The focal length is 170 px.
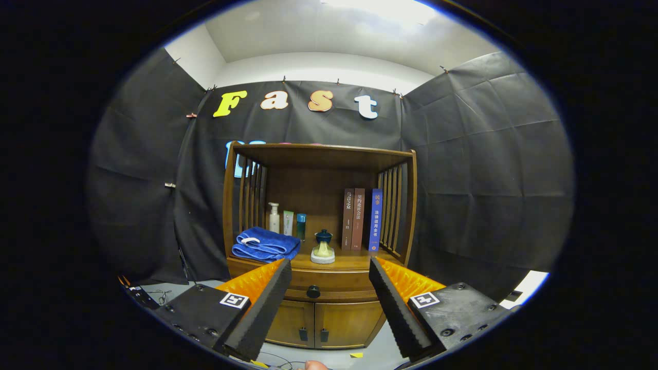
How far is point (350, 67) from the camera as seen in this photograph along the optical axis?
1.288m

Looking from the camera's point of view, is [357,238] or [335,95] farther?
[335,95]

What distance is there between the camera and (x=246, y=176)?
0.572m

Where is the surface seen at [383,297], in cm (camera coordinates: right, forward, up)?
(3.4, 9.0, -8.2)

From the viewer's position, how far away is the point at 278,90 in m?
1.139

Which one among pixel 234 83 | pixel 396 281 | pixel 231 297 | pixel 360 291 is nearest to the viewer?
pixel 231 297

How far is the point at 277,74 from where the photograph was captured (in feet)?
3.844

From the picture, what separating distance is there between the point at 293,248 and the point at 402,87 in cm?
189.8

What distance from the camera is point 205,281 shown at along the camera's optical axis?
0.912 metres

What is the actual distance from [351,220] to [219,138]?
3.916 ft

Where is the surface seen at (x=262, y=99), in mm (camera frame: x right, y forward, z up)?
(-585, 1108, 876)

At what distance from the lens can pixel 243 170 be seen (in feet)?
1.708

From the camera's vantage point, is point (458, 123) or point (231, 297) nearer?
point (231, 297)

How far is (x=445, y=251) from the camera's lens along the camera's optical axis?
2.471 feet

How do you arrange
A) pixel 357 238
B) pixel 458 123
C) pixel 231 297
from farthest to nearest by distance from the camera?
pixel 458 123 → pixel 357 238 → pixel 231 297

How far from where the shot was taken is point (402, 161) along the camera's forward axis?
0.520 m

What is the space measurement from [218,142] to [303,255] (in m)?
1.147

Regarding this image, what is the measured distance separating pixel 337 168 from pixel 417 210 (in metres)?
0.670

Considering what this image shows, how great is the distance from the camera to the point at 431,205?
3.031ft

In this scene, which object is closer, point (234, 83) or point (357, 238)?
point (357, 238)

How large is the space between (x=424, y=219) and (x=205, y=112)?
78.88 inches

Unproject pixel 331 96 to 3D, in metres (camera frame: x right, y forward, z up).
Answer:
(-0.009, 1.190, 0.906)

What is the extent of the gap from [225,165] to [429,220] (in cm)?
145.0
